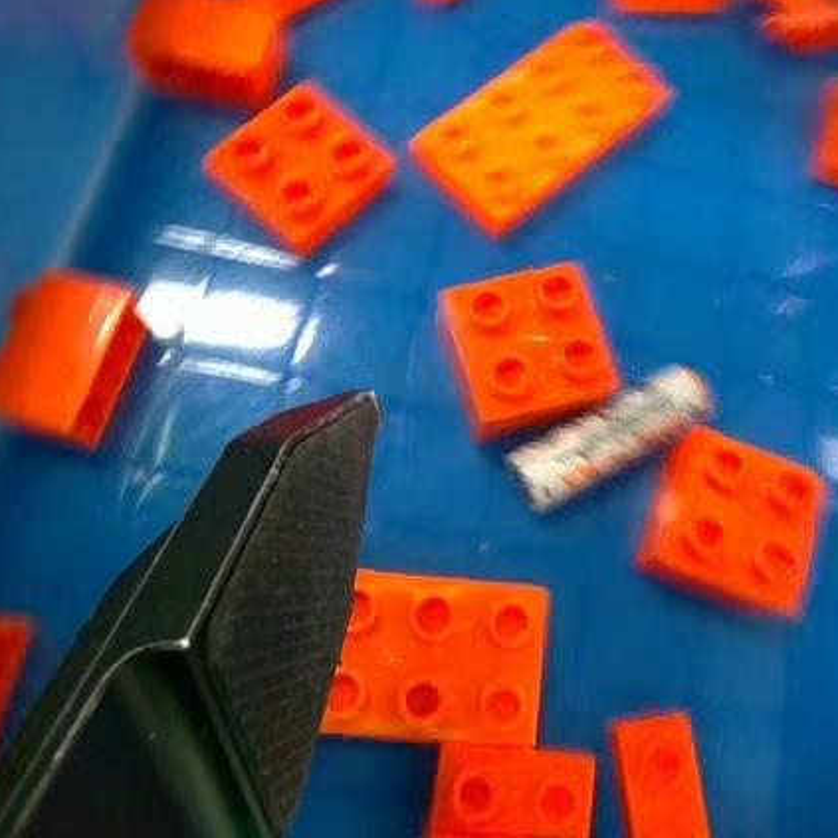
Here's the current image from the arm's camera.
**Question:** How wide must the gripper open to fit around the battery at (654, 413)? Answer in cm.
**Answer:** 1.3

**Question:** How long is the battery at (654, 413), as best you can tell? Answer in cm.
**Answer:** 4.5

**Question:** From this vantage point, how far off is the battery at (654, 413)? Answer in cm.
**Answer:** 16.6

